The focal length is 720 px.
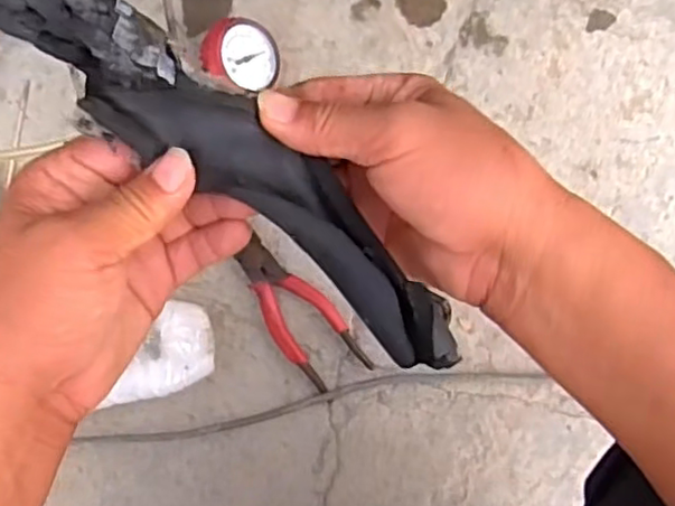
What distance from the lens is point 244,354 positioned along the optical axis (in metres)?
0.645

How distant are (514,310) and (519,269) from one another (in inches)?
0.81

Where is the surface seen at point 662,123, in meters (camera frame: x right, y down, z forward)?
(0.298, -0.116, 0.686)

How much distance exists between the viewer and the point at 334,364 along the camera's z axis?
654 mm

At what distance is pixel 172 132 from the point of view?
315 mm

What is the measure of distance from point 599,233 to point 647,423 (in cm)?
8.2

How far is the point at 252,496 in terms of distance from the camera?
2.106 ft

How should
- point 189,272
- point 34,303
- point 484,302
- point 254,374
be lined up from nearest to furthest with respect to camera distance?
point 34,303 → point 484,302 → point 189,272 → point 254,374

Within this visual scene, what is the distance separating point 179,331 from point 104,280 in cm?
33.1

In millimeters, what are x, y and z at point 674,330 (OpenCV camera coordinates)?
(131, 31, 281)

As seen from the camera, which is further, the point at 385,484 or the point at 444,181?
the point at 385,484

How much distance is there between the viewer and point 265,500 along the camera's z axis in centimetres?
64.2

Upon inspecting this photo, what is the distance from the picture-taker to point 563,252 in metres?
0.287

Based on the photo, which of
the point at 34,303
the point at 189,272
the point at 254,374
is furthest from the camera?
the point at 254,374

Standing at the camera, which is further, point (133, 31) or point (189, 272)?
point (189, 272)

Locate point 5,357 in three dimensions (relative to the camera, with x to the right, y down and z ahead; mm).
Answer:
(-129, 41, 272)

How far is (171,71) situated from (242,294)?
1.227ft

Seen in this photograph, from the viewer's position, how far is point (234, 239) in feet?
1.118

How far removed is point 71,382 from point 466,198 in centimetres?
17.9

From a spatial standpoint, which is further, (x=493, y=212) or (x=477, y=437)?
(x=477, y=437)

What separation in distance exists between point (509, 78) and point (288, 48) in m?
0.202

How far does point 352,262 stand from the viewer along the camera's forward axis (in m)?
0.304

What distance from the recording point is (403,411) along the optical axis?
0.653 meters
